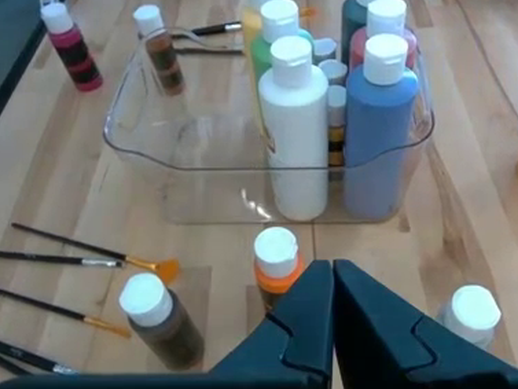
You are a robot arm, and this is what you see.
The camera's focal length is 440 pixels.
**Question:** Imagine someone sliding the white cap at pixel (x=144, y=297) over to the white-capped small paint bottle at pixel (x=469, y=315). Right or left, in the image?
**Answer:** right

**Question:** In the robot's view, is the white cap at pixel (x=144, y=297) wider than 0.6 inches?
**Answer:** yes

